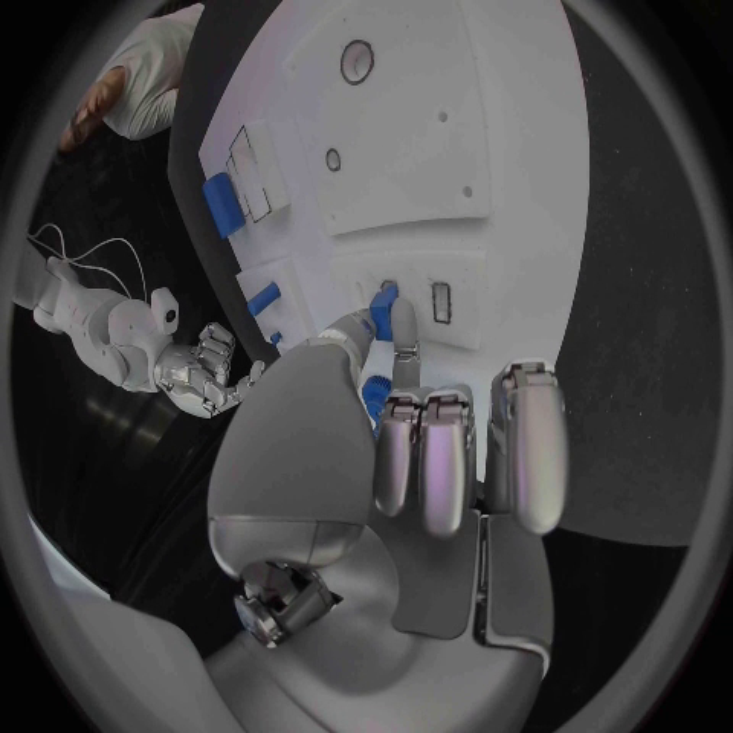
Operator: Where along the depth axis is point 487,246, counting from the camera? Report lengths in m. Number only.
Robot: 0.101
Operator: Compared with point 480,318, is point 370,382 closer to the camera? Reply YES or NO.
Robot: NO
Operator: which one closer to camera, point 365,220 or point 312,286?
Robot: point 365,220
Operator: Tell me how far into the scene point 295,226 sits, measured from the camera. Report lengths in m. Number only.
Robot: 0.156
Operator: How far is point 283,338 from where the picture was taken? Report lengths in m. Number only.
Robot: 0.232
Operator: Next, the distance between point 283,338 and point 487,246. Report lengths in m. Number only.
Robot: 0.215
